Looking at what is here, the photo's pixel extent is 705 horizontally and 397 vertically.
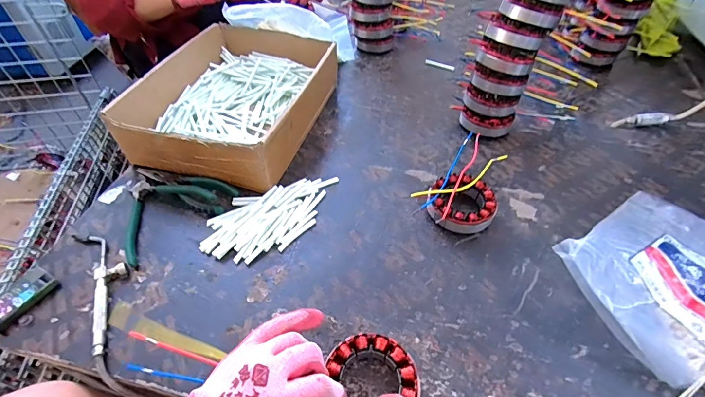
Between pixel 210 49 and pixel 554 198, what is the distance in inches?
24.46

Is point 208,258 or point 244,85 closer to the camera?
point 208,258

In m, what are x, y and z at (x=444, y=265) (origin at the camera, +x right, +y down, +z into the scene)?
(0.111, 0.081, 0.440)

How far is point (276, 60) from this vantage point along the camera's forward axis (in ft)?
2.225

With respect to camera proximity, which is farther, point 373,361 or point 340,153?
point 340,153

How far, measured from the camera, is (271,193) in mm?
494

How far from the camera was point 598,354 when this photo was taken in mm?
370

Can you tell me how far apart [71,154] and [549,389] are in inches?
41.58

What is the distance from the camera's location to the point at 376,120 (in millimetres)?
641

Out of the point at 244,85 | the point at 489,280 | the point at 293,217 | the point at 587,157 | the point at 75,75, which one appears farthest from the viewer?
the point at 75,75

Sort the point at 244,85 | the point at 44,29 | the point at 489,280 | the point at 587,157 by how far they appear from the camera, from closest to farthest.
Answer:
the point at 489,280, the point at 587,157, the point at 244,85, the point at 44,29

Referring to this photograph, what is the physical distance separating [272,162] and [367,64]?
38.3 cm

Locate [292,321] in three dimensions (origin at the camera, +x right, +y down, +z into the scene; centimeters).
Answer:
(-5.1, 10.4, 30.8)

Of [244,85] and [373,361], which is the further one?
[244,85]

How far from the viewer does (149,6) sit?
31.85 inches

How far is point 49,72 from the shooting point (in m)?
1.012

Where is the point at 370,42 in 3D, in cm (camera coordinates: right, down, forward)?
(3.9, -33.9, 79.4)

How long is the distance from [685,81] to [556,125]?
12.56 inches

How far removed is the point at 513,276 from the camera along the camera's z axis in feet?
1.416

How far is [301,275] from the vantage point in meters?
0.431

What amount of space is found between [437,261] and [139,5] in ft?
2.754

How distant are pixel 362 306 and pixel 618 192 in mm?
407

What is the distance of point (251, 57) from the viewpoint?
69.2cm
